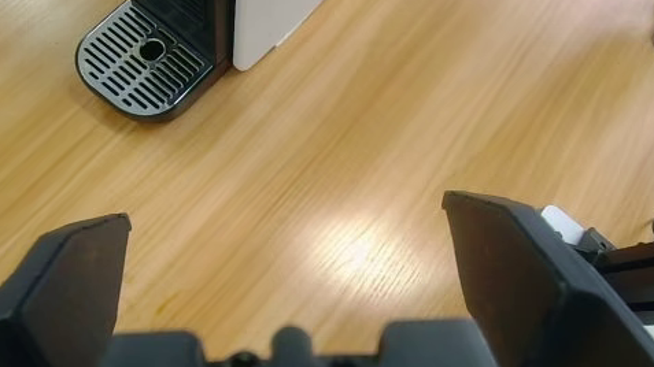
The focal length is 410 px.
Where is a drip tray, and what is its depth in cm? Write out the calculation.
Pixel: (133, 60)
Endpoints: (93, 28), (183, 102)
Apparent span = sqrt((183 - 93)^2 + (102 - 28)^2) = 117 px
Real span: about 8.5 cm
Depth = focal length * real span / apparent span = 410 * 8.5 / 117 = 29.8 cm
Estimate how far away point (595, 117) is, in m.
0.39
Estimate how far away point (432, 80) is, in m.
0.37
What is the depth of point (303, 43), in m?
0.35
